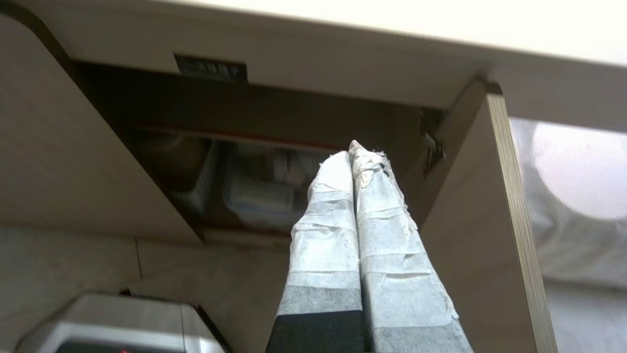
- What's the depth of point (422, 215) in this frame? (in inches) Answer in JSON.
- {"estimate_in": 18.2}
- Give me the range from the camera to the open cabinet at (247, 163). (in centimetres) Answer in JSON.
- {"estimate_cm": 99.8}
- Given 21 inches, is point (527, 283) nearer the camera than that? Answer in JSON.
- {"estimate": true}
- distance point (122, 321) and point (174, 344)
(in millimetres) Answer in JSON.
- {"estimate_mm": 127}
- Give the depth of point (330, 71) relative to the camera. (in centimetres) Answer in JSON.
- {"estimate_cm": 35.9}
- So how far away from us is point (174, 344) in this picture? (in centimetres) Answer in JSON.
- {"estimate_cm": 83.4}
